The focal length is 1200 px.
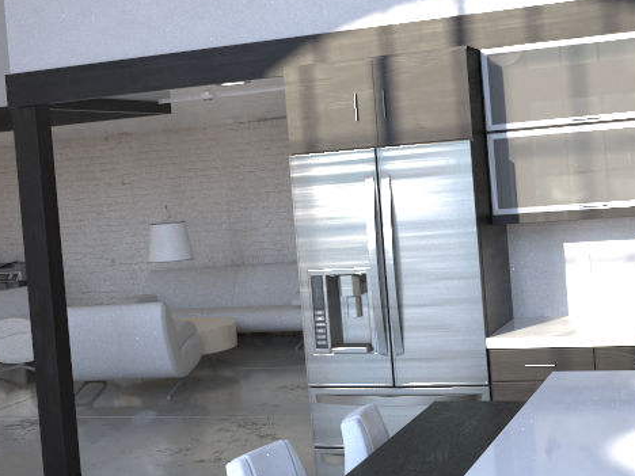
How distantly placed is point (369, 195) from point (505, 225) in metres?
0.86

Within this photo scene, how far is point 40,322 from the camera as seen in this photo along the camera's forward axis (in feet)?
22.7

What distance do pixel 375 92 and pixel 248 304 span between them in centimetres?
710

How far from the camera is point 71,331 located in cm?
938

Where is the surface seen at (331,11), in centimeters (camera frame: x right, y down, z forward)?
(7, -117, 619)

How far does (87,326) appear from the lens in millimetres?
9334

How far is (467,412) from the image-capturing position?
3.91 m

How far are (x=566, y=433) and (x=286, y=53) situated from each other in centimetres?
354

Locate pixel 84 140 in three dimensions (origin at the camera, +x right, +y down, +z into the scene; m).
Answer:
(-2.62, -1.10, 13.40)

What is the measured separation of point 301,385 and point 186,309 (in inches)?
111

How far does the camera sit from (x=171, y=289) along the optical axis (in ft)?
41.8

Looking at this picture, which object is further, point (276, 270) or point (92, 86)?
point (276, 270)

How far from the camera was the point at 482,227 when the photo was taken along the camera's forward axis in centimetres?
545

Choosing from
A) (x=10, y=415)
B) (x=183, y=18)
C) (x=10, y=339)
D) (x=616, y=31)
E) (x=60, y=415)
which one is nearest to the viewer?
(x=616, y=31)

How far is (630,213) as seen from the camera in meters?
5.45

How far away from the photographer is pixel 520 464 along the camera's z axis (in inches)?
112

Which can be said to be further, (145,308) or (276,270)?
(276,270)

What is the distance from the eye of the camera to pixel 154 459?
7.41 m

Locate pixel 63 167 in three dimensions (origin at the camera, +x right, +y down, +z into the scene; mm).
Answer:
(-2895, -803, 13530)

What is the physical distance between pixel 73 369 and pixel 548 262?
15.9 feet

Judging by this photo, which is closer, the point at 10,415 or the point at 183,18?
the point at 183,18

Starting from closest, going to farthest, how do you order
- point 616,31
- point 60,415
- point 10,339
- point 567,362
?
point 567,362
point 616,31
point 60,415
point 10,339

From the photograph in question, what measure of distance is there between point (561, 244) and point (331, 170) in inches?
48.1
